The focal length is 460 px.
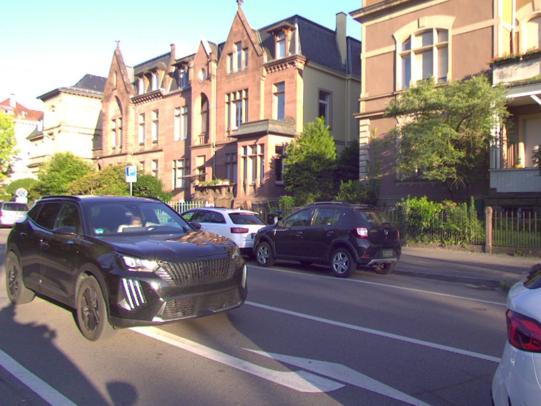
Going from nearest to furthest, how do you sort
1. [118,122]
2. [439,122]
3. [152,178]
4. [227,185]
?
[439,122] → [227,185] → [152,178] → [118,122]

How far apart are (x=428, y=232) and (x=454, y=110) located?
12.9 feet

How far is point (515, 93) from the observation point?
1610cm

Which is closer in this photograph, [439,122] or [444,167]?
[439,122]

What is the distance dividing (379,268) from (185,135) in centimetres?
2903

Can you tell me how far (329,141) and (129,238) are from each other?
1991 centimetres

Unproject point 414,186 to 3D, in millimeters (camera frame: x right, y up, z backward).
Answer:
(6492, 716, -20036)

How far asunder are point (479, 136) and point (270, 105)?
15.7 meters

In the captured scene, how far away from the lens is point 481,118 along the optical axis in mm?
15459

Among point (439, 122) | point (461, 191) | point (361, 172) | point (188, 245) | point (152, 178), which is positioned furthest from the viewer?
point (152, 178)

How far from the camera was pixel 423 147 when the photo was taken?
1687 cm

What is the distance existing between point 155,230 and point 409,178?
13.5 m

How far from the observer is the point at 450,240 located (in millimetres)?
13892

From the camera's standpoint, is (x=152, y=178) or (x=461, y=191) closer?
(x=461, y=191)

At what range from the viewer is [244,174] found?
92.4ft

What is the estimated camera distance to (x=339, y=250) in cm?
975

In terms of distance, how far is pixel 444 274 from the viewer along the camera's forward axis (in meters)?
9.89

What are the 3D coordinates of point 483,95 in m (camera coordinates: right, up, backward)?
(7.20, 3.54, -14.69)

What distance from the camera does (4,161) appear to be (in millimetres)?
71099

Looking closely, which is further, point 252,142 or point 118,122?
point 118,122

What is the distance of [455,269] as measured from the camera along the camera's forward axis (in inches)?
415

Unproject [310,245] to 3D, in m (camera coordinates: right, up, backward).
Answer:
(0.93, -0.94, -10.31)

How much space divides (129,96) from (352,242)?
37006 mm
